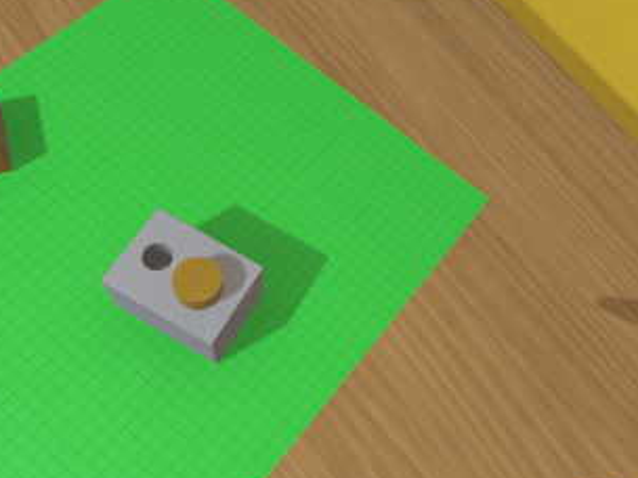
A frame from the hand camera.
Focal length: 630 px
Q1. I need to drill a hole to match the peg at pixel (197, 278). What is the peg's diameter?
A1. 1 inch

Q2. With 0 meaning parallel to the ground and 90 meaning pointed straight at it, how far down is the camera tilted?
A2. 67 deg

